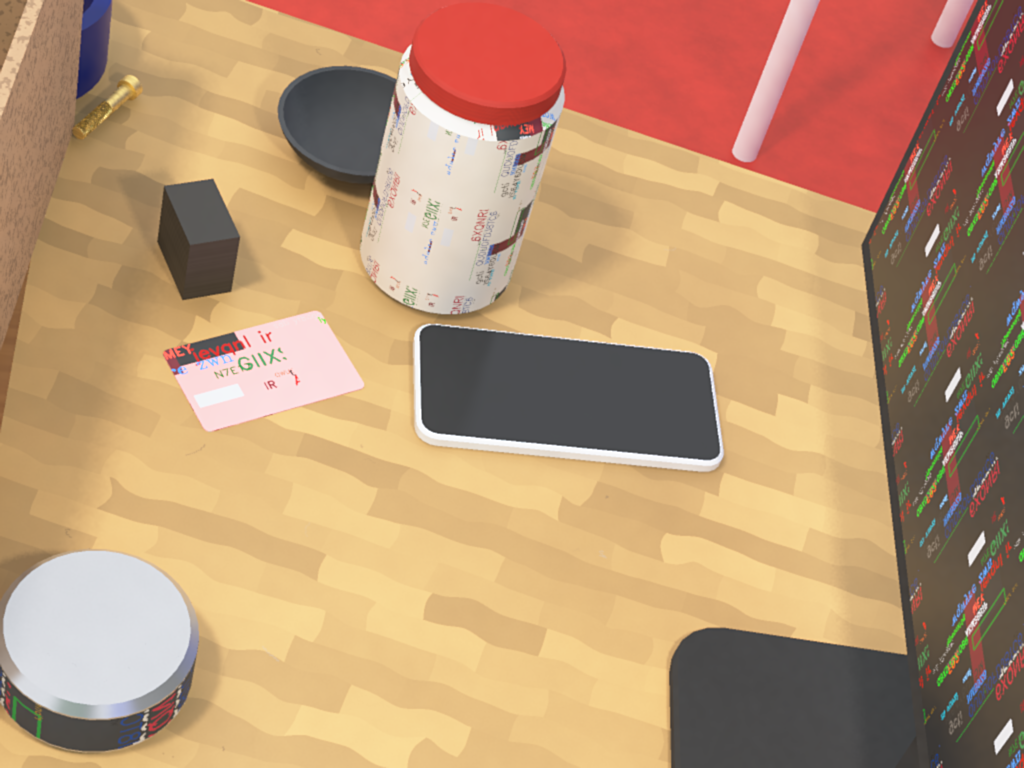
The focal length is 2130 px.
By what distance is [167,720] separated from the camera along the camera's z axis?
0.898 m

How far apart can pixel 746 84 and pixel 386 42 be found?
0.424 metres

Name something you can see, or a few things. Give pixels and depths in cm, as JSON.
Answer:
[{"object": "jar", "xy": [462, 157], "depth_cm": 100.6}, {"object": "bowl", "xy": [338, 120], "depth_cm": 116.8}]

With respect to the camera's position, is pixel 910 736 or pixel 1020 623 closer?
pixel 1020 623

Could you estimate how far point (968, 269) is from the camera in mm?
904

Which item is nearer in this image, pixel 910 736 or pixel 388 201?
pixel 910 736

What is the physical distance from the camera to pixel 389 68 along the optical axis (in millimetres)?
1211

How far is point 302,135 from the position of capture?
1.151 meters

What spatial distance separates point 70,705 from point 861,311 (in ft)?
1.654

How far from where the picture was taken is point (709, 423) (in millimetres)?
1074

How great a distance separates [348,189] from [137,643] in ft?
1.103

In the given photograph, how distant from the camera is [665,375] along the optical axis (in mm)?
1089

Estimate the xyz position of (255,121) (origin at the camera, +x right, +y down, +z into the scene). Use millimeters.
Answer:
(-140, -143, 1159)

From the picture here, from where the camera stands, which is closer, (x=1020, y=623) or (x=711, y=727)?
(x=1020, y=623)

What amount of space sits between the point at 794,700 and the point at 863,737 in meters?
0.035

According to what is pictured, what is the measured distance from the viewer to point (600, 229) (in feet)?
3.809

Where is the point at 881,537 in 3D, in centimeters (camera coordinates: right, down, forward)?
(18.4, 7.6, 105.9)

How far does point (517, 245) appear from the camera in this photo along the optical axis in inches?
42.52
